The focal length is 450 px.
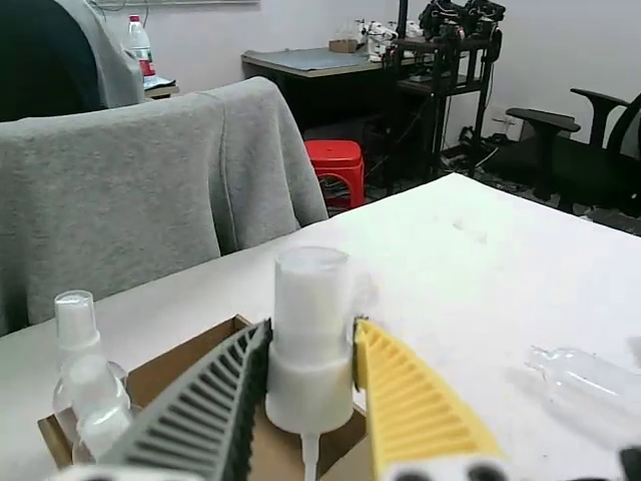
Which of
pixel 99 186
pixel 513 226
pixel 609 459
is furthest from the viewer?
pixel 513 226

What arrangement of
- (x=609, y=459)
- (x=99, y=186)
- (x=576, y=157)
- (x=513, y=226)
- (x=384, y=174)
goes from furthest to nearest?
(x=384, y=174) → (x=576, y=157) → (x=513, y=226) → (x=99, y=186) → (x=609, y=459)

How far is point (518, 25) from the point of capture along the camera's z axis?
2.36 m

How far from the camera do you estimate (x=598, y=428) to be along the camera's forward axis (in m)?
0.37

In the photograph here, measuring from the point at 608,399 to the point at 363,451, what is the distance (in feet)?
0.77

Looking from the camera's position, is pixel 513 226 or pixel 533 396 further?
pixel 513 226

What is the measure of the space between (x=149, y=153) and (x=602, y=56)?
7.443 ft

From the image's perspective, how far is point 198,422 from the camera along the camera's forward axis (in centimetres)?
8.9

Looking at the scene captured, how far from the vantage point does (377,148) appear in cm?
241.4

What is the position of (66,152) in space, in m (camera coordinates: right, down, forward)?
(-0.259, -0.091, 0.461)

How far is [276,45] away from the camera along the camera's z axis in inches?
94.49

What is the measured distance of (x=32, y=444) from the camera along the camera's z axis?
380mm

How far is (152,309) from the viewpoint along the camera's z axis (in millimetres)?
533

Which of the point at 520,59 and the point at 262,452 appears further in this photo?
the point at 520,59

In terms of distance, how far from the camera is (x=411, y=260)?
62.1cm

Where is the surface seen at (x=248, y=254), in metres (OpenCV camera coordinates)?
(-0.102, 0.016, 0.631)

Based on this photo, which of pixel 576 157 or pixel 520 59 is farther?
pixel 520 59

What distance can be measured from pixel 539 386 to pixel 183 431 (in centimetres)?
40.9

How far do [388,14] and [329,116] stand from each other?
2.885ft

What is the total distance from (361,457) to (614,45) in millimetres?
2353

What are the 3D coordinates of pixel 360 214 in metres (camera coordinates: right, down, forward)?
(0.063, -0.045, 0.749)

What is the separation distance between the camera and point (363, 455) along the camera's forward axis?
0.32 m

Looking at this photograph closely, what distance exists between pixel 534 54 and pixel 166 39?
181.4 centimetres
